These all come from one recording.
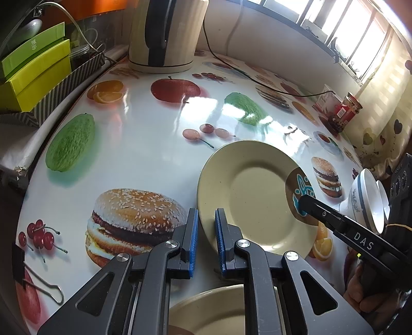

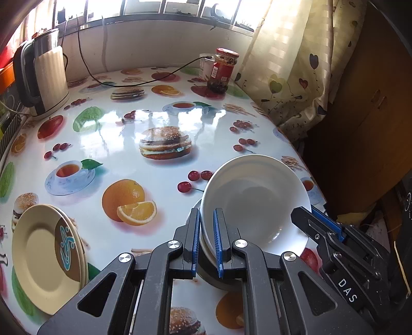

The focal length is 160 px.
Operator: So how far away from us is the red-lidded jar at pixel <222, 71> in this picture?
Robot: 37.4 cm or so.
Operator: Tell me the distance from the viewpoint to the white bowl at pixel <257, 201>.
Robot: It's 16.1 cm away.
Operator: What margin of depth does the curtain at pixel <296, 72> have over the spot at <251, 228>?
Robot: It's 32.4 cm farther away.
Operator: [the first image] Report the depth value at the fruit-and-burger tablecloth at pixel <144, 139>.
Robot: The depth is 16.9 cm.
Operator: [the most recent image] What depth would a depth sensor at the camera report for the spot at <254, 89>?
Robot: Somewhere near 53.0 cm.
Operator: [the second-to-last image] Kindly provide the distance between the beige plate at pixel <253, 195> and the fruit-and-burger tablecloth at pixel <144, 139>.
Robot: About 13.5 cm apart.
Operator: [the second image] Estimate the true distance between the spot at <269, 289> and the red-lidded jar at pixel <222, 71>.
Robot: Estimated: 46.5 cm.
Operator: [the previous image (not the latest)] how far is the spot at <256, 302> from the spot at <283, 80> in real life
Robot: About 60.6 cm, straight-line.
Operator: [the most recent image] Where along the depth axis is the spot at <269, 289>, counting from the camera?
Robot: Depth: 4.5 cm.
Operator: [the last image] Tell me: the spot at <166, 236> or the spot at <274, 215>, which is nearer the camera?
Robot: The spot at <274, 215> is nearer the lens.
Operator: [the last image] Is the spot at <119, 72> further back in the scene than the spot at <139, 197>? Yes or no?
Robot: Yes
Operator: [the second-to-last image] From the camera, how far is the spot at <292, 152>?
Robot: It's 22.6 cm away.
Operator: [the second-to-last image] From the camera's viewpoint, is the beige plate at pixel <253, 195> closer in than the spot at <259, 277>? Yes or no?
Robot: No
